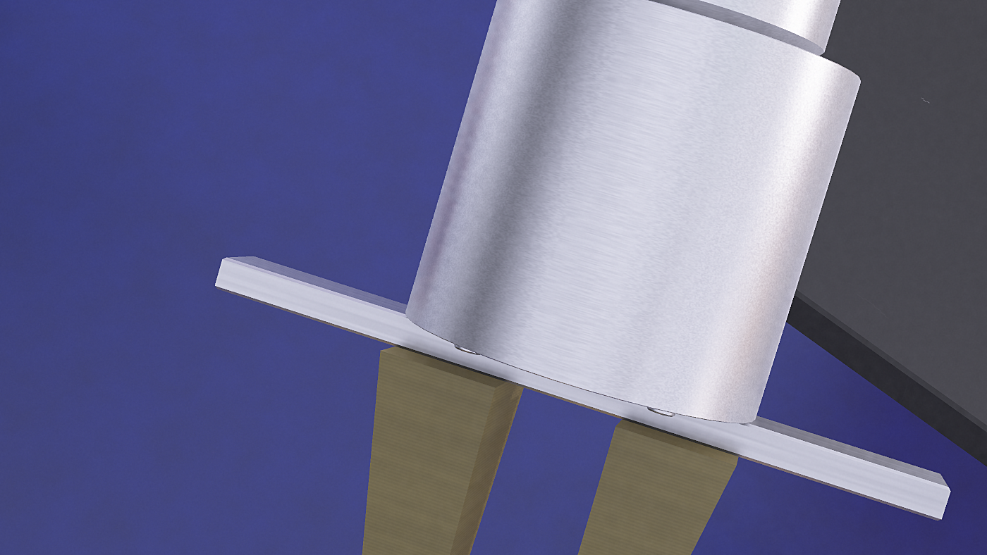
So how far is the spot at pixel (x=866, y=543) from the spot at pixel (x=739, y=235)? [mm] Tell me briefly. Answer: It comes to 1530 millimetres.
So how far is the spot at pixel (x=677, y=174) from the spot at pixel (x=360, y=519)? [mm] Tell me briefly. Answer: It comes to 1474 millimetres.
So how far is the spot at pixel (x=599, y=508) from the spot at pixel (x=321, y=280)? [mm] Tell me briefly. Answer: It comes to 69 millimetres.
Distance of the spot at pixel (x=677, y=174) from the lens? [mm] Tell me briefly. Answer: It's 257 millimetres away.
depth of the spot at pixel (x=360, y=519)
[mm] Tell me briefly. Answer: It's 1697 millimetres away.
Distance of the spot at pixel (x=739, y=235) from camera < 600 millimetres? (Y/N) Answer: Y
What is the depth value of the spot at pixel (x=706, y=533)? [mm] Tell me briefly. Answer: Somewhere near 1716 millimetres.
How far into the scene is the spot at pixel (x=599, y=508), counting from the camera? [mm] Tell me briefly. Answer: Estimated at 276 millimetres.
